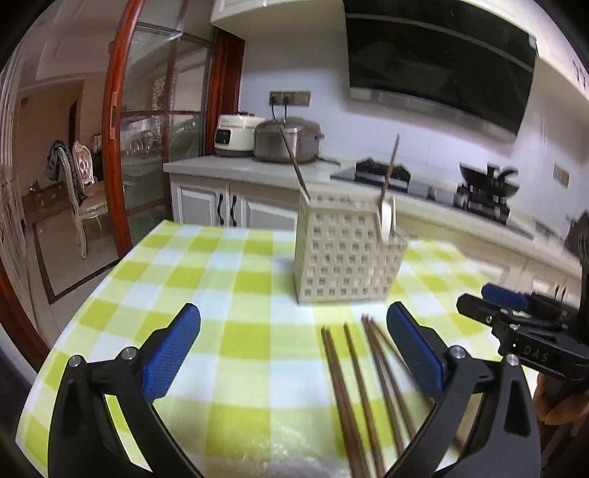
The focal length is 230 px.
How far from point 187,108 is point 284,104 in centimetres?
58.8

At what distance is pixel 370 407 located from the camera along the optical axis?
0.565 feet

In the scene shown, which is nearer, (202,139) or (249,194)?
(249,194)

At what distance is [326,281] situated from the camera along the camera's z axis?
0.293m

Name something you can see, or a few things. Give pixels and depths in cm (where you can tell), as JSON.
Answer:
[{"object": "white perforated utensil basket", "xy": [345, 253], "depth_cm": 27.5}, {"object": "glass sliding door", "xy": [154, 146]}, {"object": "white spoon", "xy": [385, 217], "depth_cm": 31.9}]

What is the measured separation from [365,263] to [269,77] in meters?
1.339

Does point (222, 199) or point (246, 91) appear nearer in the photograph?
point (222, 199)

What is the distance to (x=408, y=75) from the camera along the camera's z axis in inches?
27.97

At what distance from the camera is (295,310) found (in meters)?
0.301

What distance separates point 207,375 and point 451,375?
0.220 meters

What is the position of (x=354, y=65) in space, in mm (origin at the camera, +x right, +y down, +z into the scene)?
(279, -810, 780)

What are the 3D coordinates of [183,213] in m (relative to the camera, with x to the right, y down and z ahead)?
(-0.531, -0.138, 0.995)

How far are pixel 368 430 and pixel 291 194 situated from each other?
0.674m

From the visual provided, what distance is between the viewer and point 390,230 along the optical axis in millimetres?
317

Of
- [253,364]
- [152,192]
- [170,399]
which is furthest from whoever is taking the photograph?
[152,192]

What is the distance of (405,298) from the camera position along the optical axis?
1.106 ft

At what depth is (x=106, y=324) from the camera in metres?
0.215

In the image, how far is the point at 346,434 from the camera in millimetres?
146
